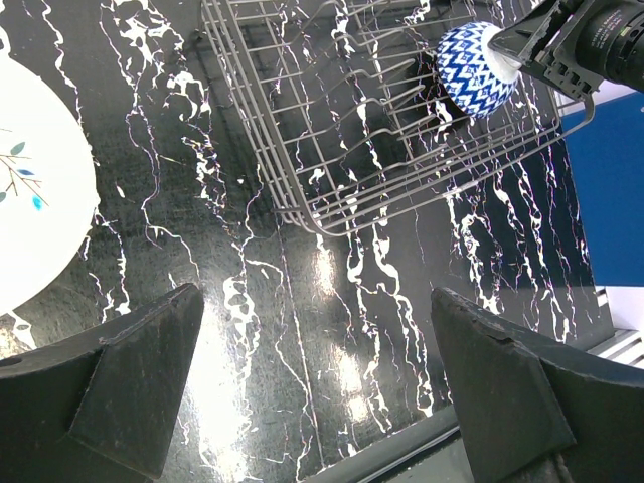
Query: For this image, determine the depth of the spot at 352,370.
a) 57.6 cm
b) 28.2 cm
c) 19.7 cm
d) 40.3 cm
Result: d)
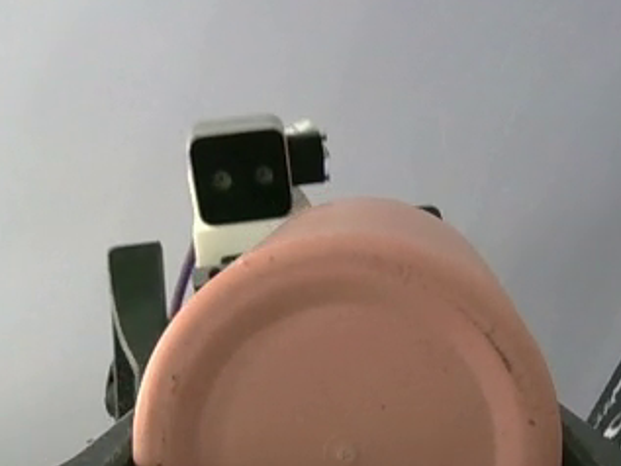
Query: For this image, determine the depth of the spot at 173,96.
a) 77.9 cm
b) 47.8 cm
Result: a)
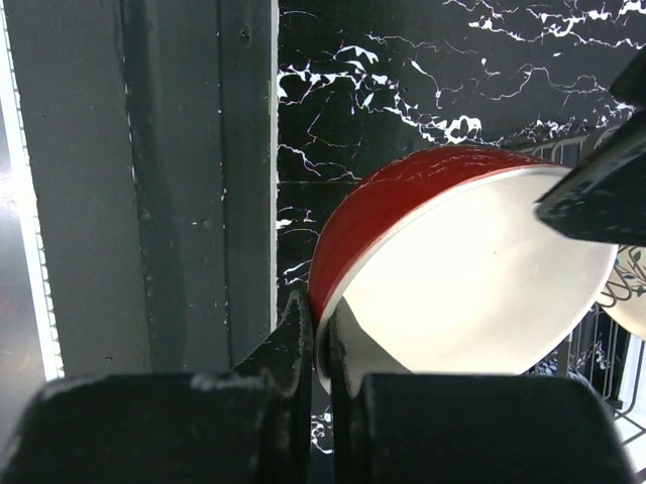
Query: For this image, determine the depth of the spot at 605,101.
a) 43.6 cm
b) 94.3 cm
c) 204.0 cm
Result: a)
